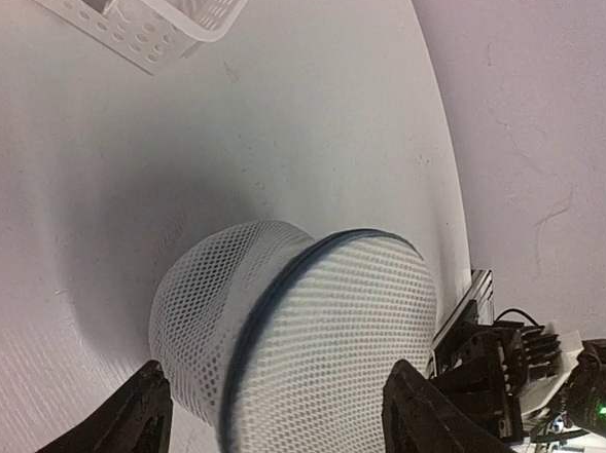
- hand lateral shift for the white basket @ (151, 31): Left 7.7 centimetres.
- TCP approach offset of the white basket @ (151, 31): 15.0 centimetres.
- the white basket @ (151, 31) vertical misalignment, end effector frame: Up 10.1 centimetres.
